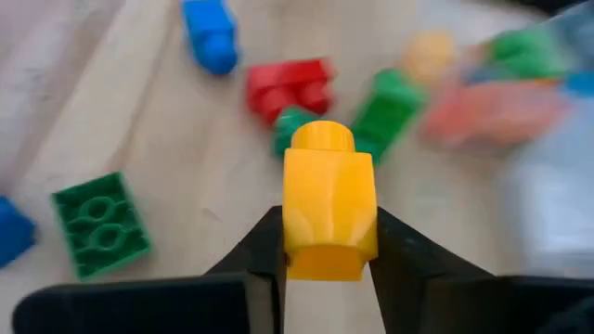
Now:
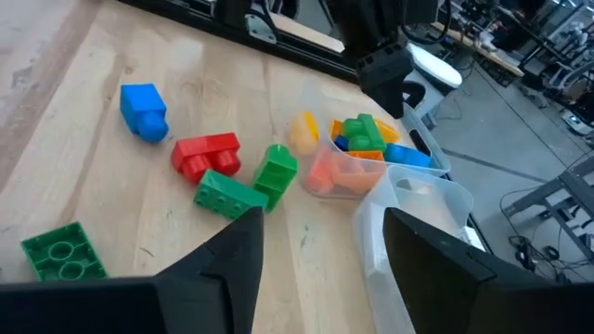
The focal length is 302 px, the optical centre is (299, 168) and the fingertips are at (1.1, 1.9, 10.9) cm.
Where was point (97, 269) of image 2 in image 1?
[138, 237]
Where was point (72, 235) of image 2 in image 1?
[112, 189]
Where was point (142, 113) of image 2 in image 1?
[205, 36]
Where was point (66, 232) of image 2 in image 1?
[104, 185]
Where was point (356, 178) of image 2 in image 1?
[506, 124]
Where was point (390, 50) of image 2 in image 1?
out of view
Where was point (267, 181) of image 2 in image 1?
[374, 123]
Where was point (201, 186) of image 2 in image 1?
[281, 129]
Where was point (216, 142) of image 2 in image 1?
[301, 70]
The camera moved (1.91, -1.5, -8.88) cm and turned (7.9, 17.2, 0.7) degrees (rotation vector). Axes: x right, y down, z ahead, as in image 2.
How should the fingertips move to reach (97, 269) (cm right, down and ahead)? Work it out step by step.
In image 1: (138, 237)
Lens distortion: small
Without the rotation = (138, 237) rotated by (-7.9, -17.2, -0.7) degrees = (-18, 311)
Shift in x = -18 - 97 = -115 px
Pixels from centre = -18 - 299 = -317 px
Depth = (focal length * move right - pixels from centre * move ahead) / shift = (302 * 1.91 - (-317) * (-8.88)) / (-115) = (576.82 - 2814.96) / (-115) = -2238.14 / (-115) = 19.5 cm
Right of the camera: about -13.2 cm
Down from the camera: about 6.6 cm
From the fingertips = (right, down, depth) - fingertips = (-13.2, 6.6, 19.5) - (1.1, 1.9, 10.9) = (-14.3, 4.7, 8.6) cm
Would the fingertips close on that exact spot? no
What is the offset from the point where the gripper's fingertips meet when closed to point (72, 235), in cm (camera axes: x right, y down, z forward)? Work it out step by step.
In image 1: (112, 189)
Lens distortion: small
Without the rotation = (112, 189) rotated by (-7.9, -17.2, -0.7) degrees = (-55, 248)
Shift in x = -55 - 72 = -127 px
Pixels from centre = -55 - 299 = -354 px
Depth = (focal length * move right - pixels from centre * move ahead) / shift = (302 * 1.91 - (-354) * (-8.88)) / (-127) = (576.82 - 3143.52) / (-127) = -2566.7 / (-127) = 20.2 cm
Right of the camera: about -15.4 cm
Down from the camera: about 4.5 cm
From the fingertips = (right, down, depth) - fingertips = (-15.4, 4.5, 20.2) - (1.1, 1.9, 10.9) = (-16.5, 2.6, 9.3) cm
Would the fingertips close on that exact spot? no
